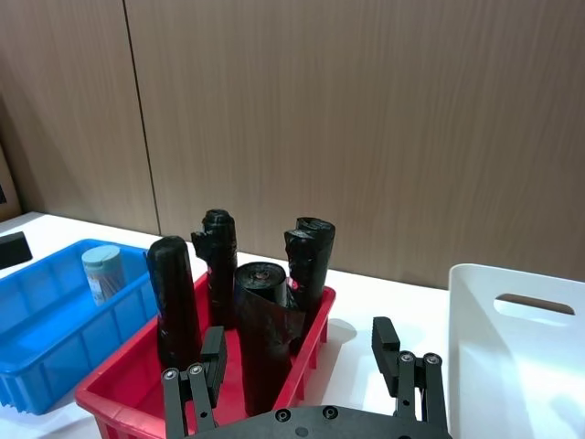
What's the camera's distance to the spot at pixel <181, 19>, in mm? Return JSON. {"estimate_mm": 566}
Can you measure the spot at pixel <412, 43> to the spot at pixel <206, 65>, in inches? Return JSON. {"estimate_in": 12.5}
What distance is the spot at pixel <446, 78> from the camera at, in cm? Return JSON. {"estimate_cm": 46.8}
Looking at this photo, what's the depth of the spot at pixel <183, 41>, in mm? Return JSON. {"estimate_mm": 578}
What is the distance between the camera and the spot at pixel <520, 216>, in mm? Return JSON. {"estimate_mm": 496}
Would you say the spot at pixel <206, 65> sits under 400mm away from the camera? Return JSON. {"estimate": false}
